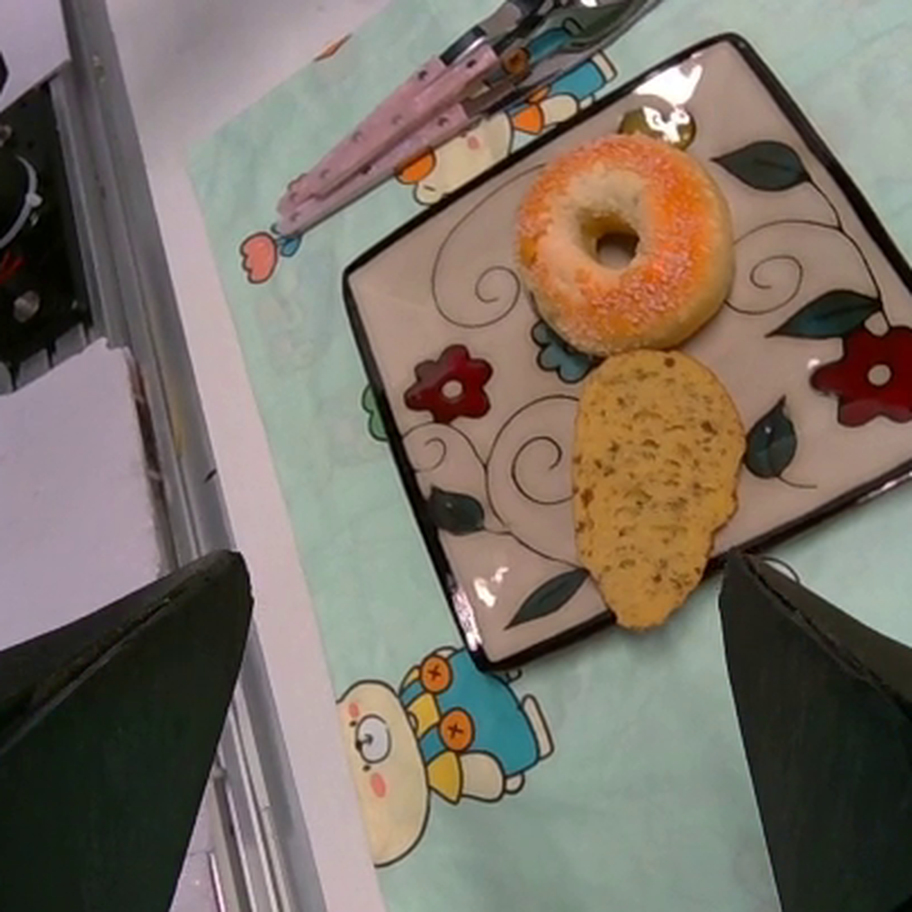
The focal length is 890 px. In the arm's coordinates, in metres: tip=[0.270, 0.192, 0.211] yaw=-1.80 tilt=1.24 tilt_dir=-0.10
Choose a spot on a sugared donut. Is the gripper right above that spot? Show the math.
Sugared donut: pixel (627, 183)
Where the gripper would land: (698, 687)
Error right in the picture ≈ -0.008 m
Error up in the picture ≈ 0.187 m
Picture right, in the arm's axes = (cos(yaw), sin(yaw)) = (cos(-1.80), sin(-1.80)) = (-0.227, -0.974)
Picture up, in the arm's axes = (-sin(yaw), cos(yaw)) = (0.974, -0.227)
Move = error right · picture right + error up · picture up = -0.008 · (-0.227, -0.974) + 0.187 · (0.974, -0.227) = (0.184, -0.035) m
Goal = tip + move = (0.270, 0.192) + (0.184, -0.035) = (0.454, 0.157) m
Length of the move = √(0.184² + (-0.035)²) = 0.187 m
Lined up (within 0.02 m)? 0.187 ≥ 0.02, so no
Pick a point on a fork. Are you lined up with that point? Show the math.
Fork: pixel (446, 75)
Where the gripper would land: (698, 687)
Error right in the picture ≈ -0.104 m
Error up in the picture ≈ 0.300 m
Picture right, in the arm's axes = (cos(yaw), sin(yaw)) = (cos(-1.80), sin(-1.80)) = (-0.227, -0.974)
Picture up, in the arm's axes = (-sin(yaw), cos(yaw)) = (0.974, -0.227)
Move = error right · picture right + error up · picture up = -0.104 · (-0.227, -0.974) + 0.300 · (0.974, -0.227) = (0.316, 0.033) m
Goal = tip + move = (0.270, 0.192) + (0.316, 0.033) = (0.586, 0.225) m
Length of the move = √(0.316² + 0.033²) = 0.318 m
Lined up (within 0.02 m)? 0.318 ≥ 0.02, so no
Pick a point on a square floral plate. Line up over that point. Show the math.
Square floral plate: pixel (852, 383)
Where the gripper would land: (698, 687)
Error right in the picture ≈ 0.065 m
Error up in the picture ≈ 0.104 m
Picture right, in the arm's axes = (cos(yaw), sin(yaw)) = (cos(-1.80), sin(-1.80)) = (-0.227, -0.974)
Picture up, in the arm's axes = (-sin(yaw), cos(yaw)) = (0.974, -0.227)
Move = error right · picture right + error up · picture up = 0.065 · (-0.227, -0.974) + 0.104 · (0.974, -0.227) = (0.087, -0.087) m
Goal = tip + move = (0.270, 0.192) + (0.087, -0.087) = (0.357, 0.105) m
Length of the move = √(0.087² + (-0.087)²) = 0.123 m
Already lined up (within 0.02 m)? 0.123 ≥ 0.02, so no
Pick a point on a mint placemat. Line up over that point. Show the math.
Mint placemat: pixel (588, 863)
Where the gripper would land: (698, 687)
Error right in the picture ≈ -0.044 m
Error up in the picture ≈ -0.062 m
Picture right, in the arm's axes = (cos(yaw), sin(yaw)) = (cos(-1.80), sin(-1.80)) = (-0.227, -0.974)
Picture up, in the arm's axes = (-sin(yaw), cos(yaw)) = (0.974, -0.227)
Move = error right · picture right + error up · picture up = -0.044 · (-0.227, -0.974) + (-0.062) · (0.974, -0.227) = (-0.050, 0.057) m
Goal = tip + move = (0.270, 0.192) + (-0.050, 0.057) = (0.220, 0.249) m
Length of the move = √((-0.050)² + 0.057²) = 0.076 m
Already lined up (within 0.02 m)? 0.076 ≥ 0.02, so no
